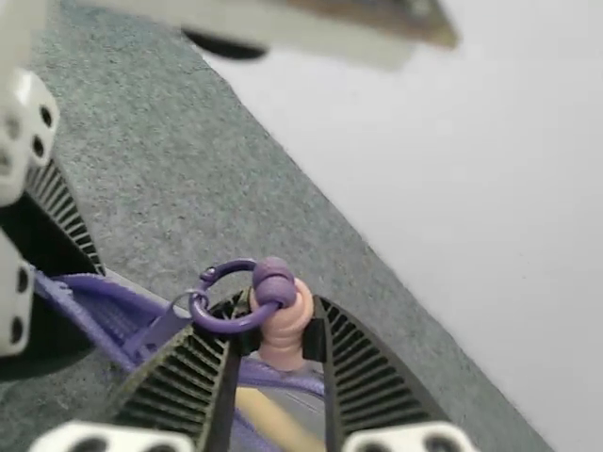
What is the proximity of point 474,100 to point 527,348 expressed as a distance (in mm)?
282

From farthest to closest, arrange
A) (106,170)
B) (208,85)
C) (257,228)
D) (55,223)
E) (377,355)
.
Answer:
1. (208,85)
2. (257,228)
3. (106,170)
4. (55,223)
5. (377,355)

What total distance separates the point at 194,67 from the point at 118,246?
24.8 cm

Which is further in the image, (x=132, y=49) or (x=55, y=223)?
(x=132, y=49)

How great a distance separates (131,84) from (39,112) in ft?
1.118

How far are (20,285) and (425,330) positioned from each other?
438mm

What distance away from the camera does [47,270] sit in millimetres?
137

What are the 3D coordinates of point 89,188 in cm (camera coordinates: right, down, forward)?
(-17.7, -3.0, 34.2)

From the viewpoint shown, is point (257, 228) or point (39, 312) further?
point (257, 228)

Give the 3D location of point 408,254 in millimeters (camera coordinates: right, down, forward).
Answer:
(118, 34, 511)

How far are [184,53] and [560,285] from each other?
473mm

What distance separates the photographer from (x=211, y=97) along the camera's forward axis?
0.475 metres

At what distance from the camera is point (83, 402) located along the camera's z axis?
0.879 feet

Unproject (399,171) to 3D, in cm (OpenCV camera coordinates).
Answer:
(9.8, -6.1, 47.3)

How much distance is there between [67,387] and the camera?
0.267 m

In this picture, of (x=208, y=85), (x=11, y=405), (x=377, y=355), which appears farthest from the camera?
(x=208, y=85)

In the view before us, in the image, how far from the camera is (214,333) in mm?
102

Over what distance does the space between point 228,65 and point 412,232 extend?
0.980 feet

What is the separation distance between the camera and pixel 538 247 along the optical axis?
1.394 feet

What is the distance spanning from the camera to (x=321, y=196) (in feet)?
1.627

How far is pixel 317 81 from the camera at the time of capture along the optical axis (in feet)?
1.581

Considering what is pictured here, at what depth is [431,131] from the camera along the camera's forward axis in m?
0.436
